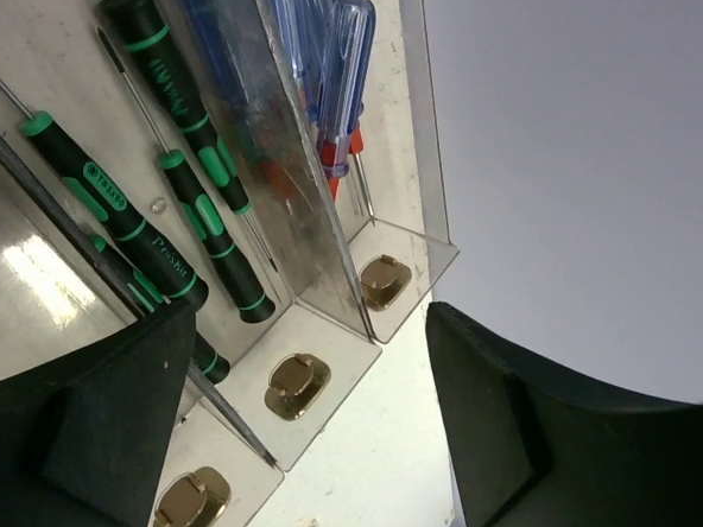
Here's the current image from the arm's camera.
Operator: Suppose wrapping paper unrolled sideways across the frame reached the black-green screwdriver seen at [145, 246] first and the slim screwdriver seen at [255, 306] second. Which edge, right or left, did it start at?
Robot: left
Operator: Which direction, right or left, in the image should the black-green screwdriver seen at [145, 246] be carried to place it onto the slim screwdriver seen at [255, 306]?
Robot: right
